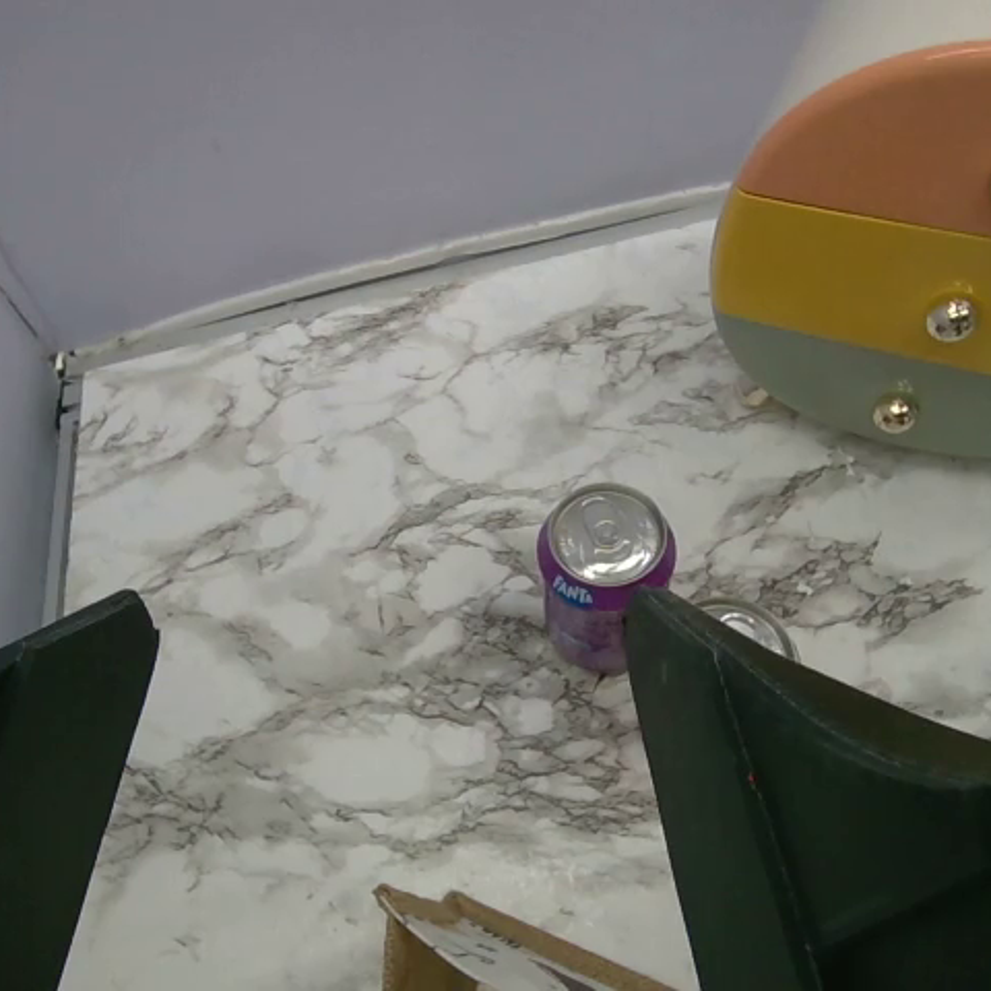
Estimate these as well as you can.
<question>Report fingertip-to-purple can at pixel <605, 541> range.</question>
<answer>24 cm</answer>
